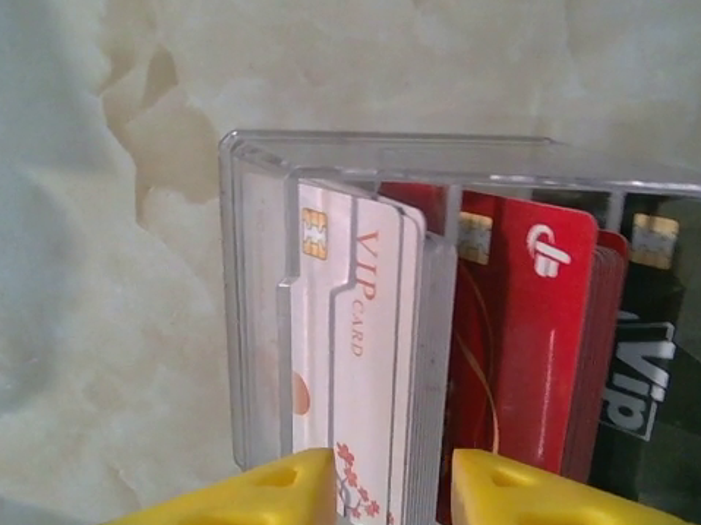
<question>Which is nearer in depth, the surface at <148, 231> or the surface at <628, 234>?</question>
<answer>surface at <628, 234></answer>
<question>How far back from the lens is the surface at <90, 266> (metres)? Number only.</question>
<answer>0.164</answer>
<question>Depth reading at the black card seen at <700, 328> (metres)? Number only.</question>
<answer>0.117</answer>
<question>In the actual world, the black card seen at <700, 328> is how far from the surface at <90, 266> (metres)? Number only.</question>
<answer>0.154</answer>
<question>The white VIP card seen at <365, 328> — depth (metres)? Number only.</question>
<answer>0.129</answer>
<question>How much distance separates the camera from the surface at <401, 18> (metres)? Number only.</question>
<answer>0.152</answer>
<question>Find out if the surface at <467, 180> is farther than 0.3 m from the camera</question>
<answer>No</answer>
